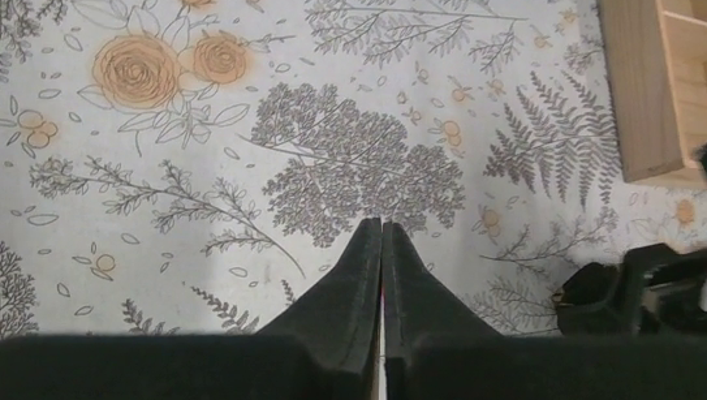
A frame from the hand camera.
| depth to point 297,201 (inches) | 11.6 |
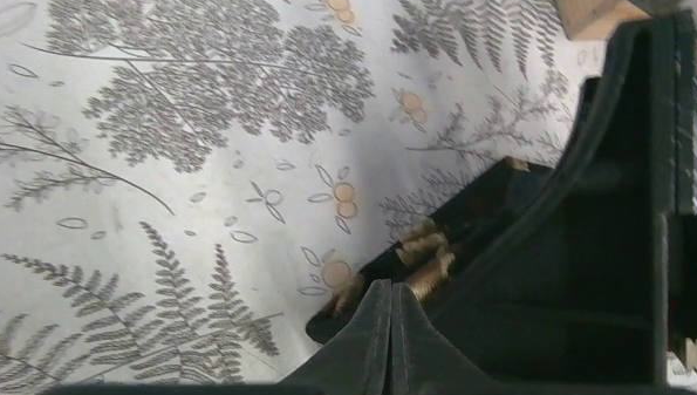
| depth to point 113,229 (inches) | 7.6 |
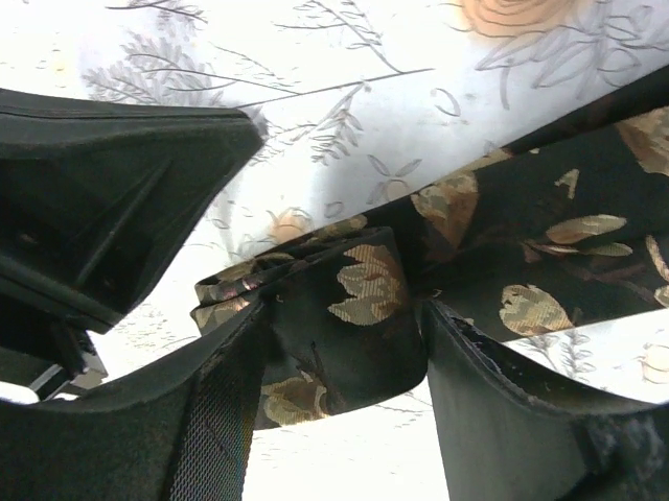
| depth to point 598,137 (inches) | 4.6 |
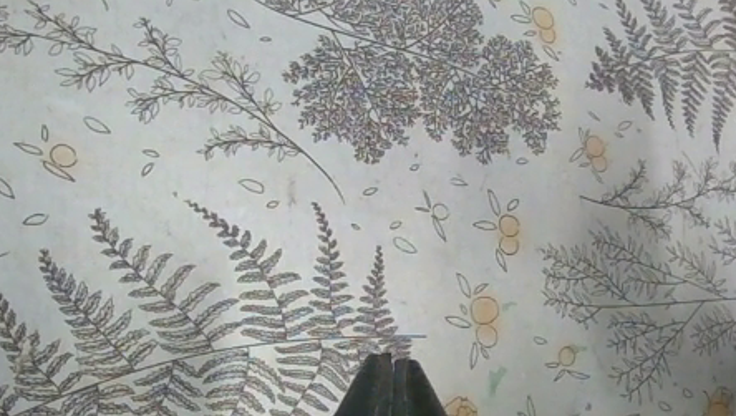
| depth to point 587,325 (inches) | 11.4 |
